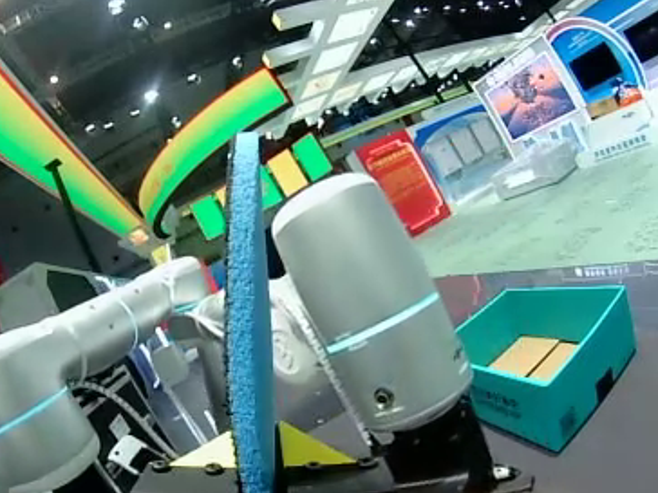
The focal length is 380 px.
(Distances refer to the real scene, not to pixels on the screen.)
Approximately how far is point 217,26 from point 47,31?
3.059 m

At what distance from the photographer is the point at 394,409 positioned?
0.819 feet

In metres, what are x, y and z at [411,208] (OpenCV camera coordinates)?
(1.710, -0.799, 7.810)

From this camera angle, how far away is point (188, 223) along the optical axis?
8.418m

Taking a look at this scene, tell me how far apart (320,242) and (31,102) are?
659.5 centimetres

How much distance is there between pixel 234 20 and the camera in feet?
20.120

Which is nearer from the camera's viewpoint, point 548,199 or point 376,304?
point 376,304

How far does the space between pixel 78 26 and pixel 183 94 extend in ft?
10.012

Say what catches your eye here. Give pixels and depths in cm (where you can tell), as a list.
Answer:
- teal box [545, 360]: 74.2 cm
- insole [250, 324]

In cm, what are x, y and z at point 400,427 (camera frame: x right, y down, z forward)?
(5.5, 12.7, 25.1)

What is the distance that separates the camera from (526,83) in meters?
5.956

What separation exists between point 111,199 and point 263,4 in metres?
5.089

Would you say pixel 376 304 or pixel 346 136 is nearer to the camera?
pixel 376 304

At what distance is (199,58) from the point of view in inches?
256.98

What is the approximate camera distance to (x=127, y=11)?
4.638 metres

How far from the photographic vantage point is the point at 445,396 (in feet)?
0.806

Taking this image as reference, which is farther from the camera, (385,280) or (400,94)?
(400,94)

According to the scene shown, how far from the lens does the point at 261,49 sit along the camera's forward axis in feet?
23.707
